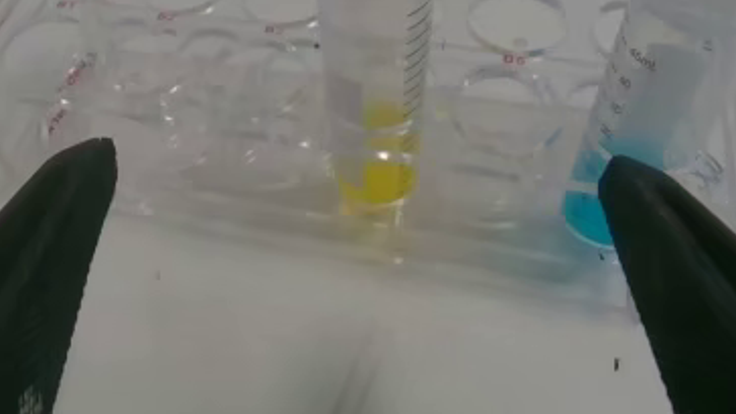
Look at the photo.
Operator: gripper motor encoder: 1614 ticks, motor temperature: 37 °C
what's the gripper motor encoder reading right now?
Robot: the gripper motor encoder reads 1614 ticks.
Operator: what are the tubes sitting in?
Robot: a clear plastic rack
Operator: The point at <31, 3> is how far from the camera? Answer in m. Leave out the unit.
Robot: 0.221
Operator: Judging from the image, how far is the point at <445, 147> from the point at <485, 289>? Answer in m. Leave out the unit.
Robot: 0.053
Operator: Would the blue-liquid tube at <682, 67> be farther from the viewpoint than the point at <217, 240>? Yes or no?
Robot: No
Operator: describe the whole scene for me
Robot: a clear plastic rack with round holes stands on a white surface, holding a couple of see-through tubes with coloured liquid at the bottom. one is near the middle and the other is over on the right. two dark gripper fingers reach in from the left and right edges, and the image is a bit blurry.
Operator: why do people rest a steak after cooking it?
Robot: so it keeps its juices
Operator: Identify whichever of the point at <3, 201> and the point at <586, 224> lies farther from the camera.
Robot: point at <3, 201>
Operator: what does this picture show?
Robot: a gripper's two dark fingers in front of a clear rack holding tubes of yellow and blue liquid.
